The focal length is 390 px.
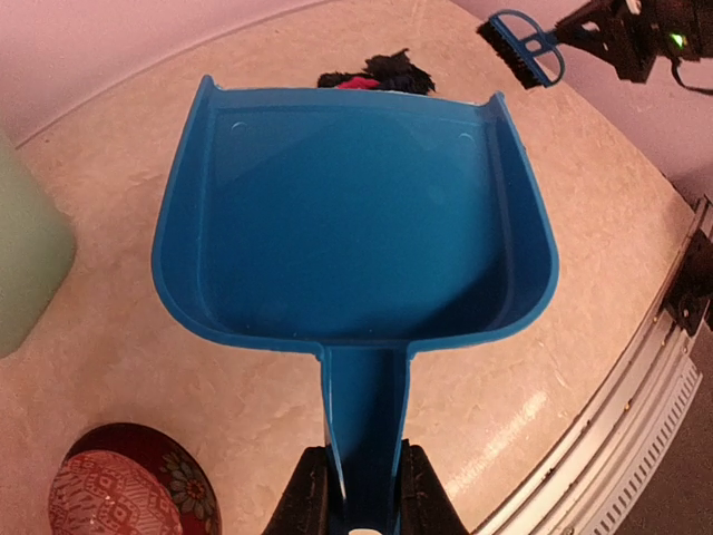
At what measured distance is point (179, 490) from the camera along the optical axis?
266 millimetres

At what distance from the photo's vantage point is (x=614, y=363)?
361 millimetres

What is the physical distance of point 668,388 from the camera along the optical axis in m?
0.351

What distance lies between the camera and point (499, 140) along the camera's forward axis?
0.133 m

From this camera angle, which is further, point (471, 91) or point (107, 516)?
point (471, 91)

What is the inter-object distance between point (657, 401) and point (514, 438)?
20.3 centimetres

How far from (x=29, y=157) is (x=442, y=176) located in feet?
1.871

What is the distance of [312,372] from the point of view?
0.331 meters

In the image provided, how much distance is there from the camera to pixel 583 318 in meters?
0.382

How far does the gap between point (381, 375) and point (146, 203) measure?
39.5cm

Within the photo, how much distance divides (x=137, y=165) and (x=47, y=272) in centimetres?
16.9

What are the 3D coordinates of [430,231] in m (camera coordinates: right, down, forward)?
(0.023, -0.012, 0.122)

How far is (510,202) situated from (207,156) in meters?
0.103

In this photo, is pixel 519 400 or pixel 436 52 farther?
pixel 436 52

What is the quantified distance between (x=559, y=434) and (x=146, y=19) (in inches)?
28.95

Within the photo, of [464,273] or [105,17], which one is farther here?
[105,17]

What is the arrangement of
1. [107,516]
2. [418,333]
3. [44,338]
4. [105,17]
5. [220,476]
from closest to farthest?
[418,333] < [107,516] < [220,476] < [44,338] < [105,17]

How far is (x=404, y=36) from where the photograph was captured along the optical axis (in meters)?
0.569

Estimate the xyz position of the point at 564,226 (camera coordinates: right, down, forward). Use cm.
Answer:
(25.1, -5.0, 43.1)

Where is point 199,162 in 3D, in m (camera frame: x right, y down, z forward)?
(-0.051, -0.035, 0.119)

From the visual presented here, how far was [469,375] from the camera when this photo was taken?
0.344 m

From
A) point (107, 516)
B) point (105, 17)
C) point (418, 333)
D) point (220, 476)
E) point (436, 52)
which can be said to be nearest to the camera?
point (418, 333)

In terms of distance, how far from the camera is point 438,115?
0.134m
